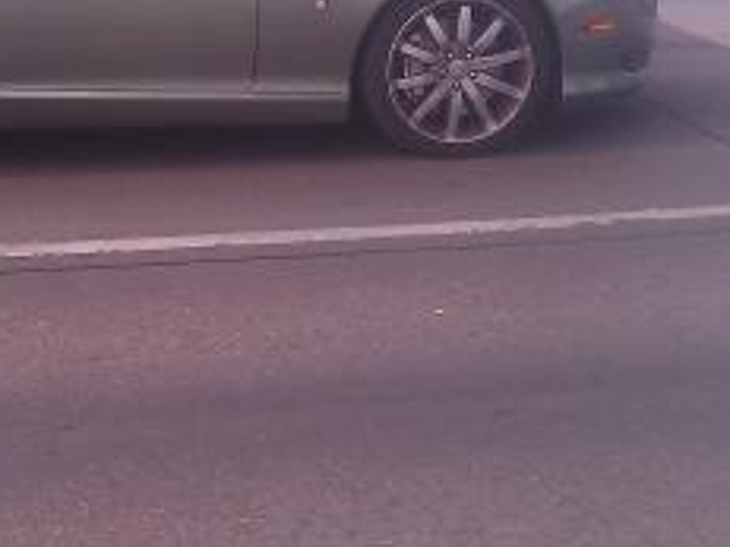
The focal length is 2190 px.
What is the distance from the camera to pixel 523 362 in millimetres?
6390

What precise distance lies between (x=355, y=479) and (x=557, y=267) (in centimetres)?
204

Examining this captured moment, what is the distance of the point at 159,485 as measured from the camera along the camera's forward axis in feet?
17.8

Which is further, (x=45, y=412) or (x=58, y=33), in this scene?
(x=58, y=33)

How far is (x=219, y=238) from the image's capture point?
7.64 m

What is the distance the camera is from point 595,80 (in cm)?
891

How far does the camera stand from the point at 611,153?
29.5ft

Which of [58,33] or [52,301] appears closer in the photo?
[52,301]

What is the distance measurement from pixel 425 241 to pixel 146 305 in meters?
1.19

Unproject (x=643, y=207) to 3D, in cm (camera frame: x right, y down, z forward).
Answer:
(101, -24, 814)

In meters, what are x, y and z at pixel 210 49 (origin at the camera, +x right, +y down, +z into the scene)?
(-0.59, -0.85, 8.32)

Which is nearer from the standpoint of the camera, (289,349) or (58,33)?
(289,349)

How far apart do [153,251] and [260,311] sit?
78 cm

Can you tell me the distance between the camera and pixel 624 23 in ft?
29.2

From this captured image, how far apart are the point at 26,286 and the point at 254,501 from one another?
1954mm

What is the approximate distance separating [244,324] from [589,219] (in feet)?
5.75

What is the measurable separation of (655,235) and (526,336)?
1302 millimetres

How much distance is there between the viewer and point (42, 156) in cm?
877

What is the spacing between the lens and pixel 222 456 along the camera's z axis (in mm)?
5604

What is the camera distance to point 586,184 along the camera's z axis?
27.8 ft

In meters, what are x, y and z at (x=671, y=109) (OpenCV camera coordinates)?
(1.34, -0.73, 9.85)
